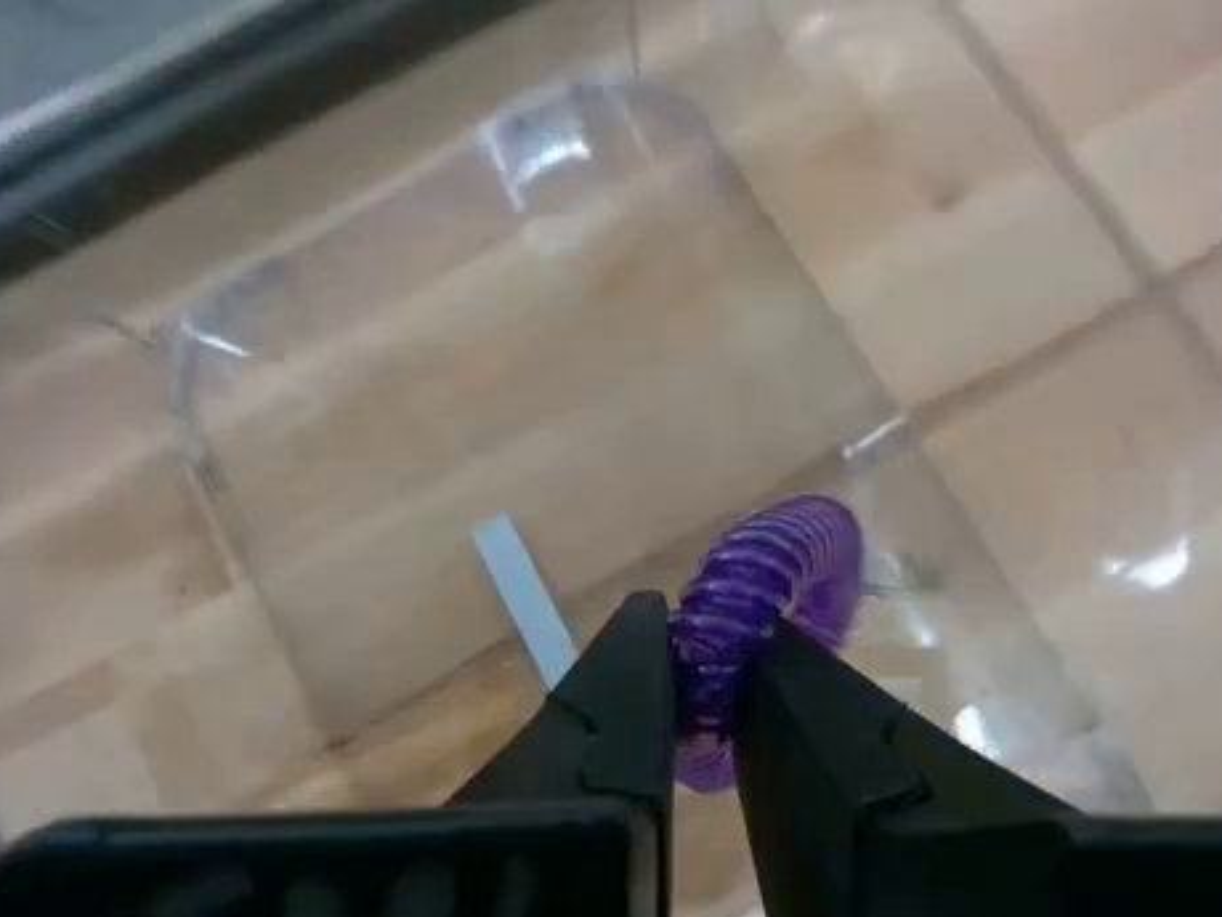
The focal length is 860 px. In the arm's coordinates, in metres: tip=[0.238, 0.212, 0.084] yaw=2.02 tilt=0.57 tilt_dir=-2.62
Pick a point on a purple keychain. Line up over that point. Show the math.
Purple keychain: at (763, 610)
Where the gripper would land: (697, 655)
Gap right in the picture: about 0.005 m
Gap up in the picture: about 0.002 m
Picture right, in the arm's axes = (cos(yaw), sin(yaw)) = (cos(2.02), sin(2.02)) = (-0.434, 0.901)
Picture up, in the arm's axes = (-sin(yaw), cos(yaw)) = (-0.901, -0.434)
Move = gap right * picture right + gap up * picture up = 0.005 * (-0.434, 0.901) + 0.002 * (-0.901, -0.434) = (-0.004, 0.004) m
New position = tip + move = (0.238, 0.212) + (-0.004, 0.004) = (0.234, 0.216) m
Length of the move = sqrt((-0.004)^2 + 0.004^2) = 0.006 m
Lined up already (within 0.02 m)? 0.006 < 0.02, so yes
